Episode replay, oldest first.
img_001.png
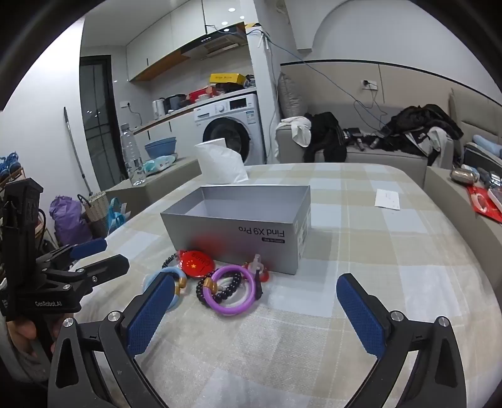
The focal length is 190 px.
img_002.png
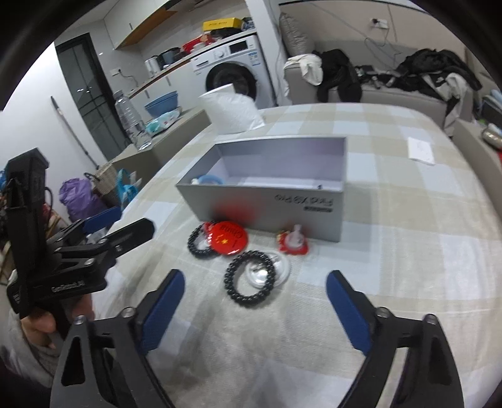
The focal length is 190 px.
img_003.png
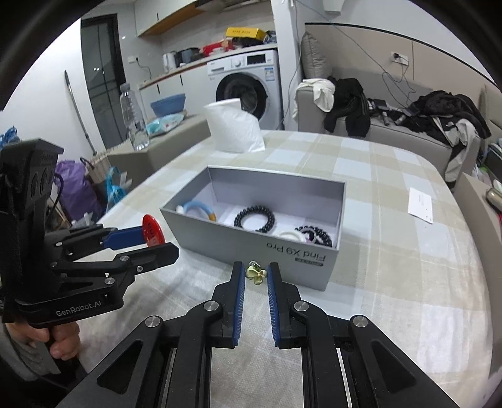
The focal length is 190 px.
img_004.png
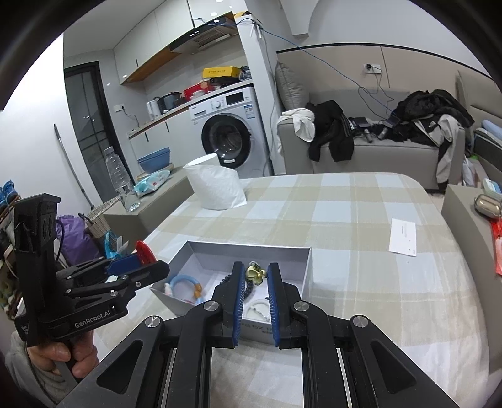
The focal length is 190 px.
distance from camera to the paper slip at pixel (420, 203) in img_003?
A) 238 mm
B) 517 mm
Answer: A
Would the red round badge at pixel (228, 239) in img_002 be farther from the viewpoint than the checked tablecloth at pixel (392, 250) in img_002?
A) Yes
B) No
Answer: A
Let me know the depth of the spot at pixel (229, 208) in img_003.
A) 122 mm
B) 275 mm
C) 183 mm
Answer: B
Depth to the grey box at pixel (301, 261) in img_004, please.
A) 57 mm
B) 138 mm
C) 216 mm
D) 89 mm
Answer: C
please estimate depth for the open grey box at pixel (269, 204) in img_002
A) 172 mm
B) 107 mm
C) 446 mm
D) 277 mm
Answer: A
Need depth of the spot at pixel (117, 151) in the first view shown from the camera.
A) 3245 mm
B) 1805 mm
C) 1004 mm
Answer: B
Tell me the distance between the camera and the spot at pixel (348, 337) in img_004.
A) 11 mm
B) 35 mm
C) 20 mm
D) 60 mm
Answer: D
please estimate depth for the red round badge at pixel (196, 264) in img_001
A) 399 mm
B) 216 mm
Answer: B
